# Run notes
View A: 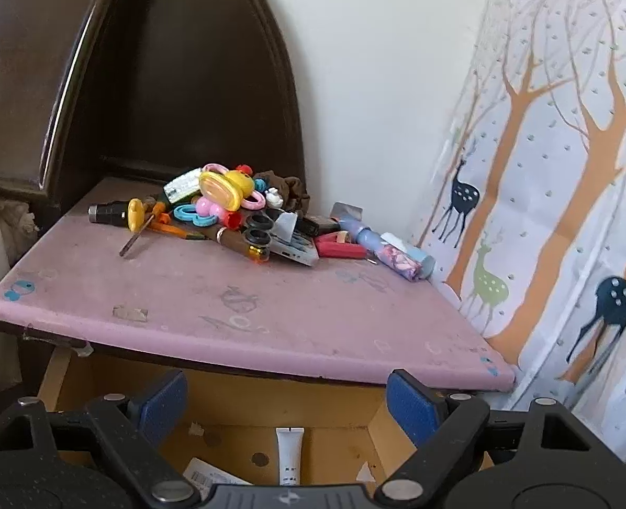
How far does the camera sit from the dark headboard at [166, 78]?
49.9 cm
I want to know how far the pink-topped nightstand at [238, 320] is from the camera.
29.0 cm
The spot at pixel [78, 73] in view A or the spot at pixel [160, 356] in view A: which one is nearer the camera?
the spot at pixel [160, 356] in view A
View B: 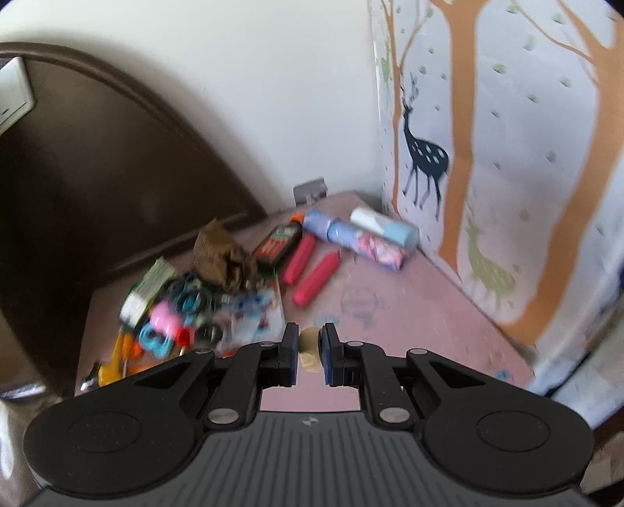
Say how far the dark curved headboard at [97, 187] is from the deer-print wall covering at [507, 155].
45.5 cm
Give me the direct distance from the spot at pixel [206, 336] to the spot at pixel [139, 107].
27.7 cm
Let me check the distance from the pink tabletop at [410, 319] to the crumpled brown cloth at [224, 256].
19.6 cm
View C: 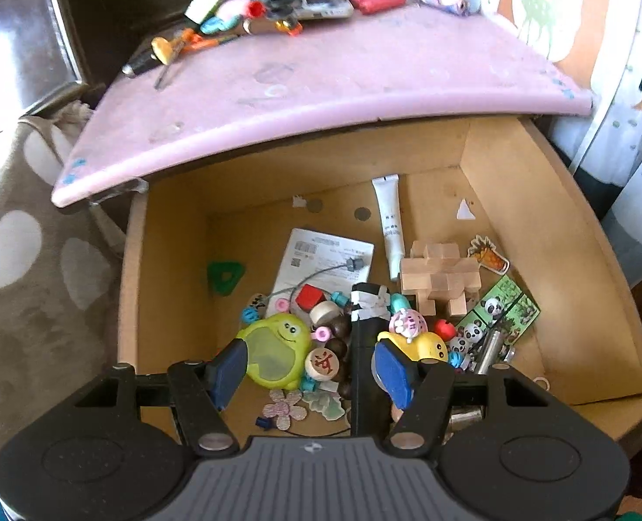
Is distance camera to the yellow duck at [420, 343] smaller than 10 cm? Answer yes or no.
no
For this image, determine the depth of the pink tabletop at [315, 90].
20.2 cm
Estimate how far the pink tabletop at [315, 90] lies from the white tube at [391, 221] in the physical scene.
18.8 cm
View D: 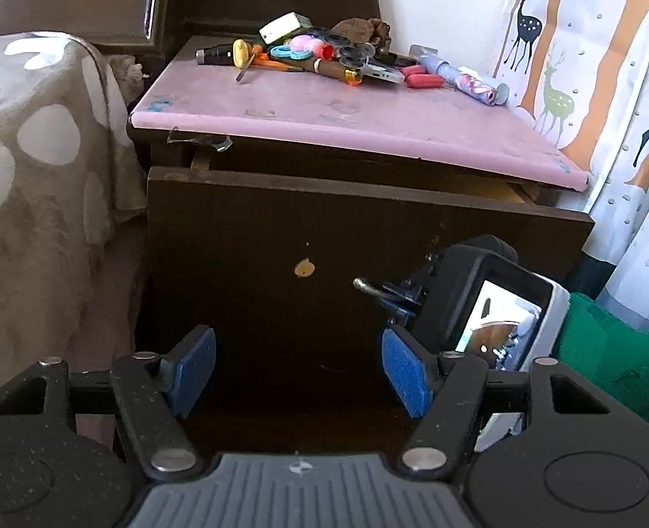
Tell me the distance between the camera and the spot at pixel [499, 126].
46.7 cm
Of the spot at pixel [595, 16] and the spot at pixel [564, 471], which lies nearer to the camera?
the spot at pixel [564, 471]
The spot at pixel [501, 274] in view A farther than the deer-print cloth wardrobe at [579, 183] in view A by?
7.5 cm
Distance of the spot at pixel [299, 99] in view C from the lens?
19.7 cm
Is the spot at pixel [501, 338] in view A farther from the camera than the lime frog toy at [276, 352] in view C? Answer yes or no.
yes
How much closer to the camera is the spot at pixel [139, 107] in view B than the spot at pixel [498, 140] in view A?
16.4 cm
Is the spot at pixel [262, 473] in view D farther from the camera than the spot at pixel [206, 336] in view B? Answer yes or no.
no
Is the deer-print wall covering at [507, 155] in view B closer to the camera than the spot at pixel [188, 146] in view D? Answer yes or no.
yes
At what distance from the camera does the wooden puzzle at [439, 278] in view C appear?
27.3 cm
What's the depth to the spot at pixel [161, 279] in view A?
30.5 cm
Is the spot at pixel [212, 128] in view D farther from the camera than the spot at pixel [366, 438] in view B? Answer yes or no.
yes
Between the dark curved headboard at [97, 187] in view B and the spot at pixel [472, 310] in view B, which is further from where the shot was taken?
the dark curved headboard at [97, 187] in view B
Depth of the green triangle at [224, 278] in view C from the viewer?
36.0 cm
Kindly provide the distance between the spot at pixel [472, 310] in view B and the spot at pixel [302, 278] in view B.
19.4 cm
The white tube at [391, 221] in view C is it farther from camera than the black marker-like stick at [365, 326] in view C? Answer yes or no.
yes
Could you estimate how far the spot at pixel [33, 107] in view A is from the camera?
32.9 cm
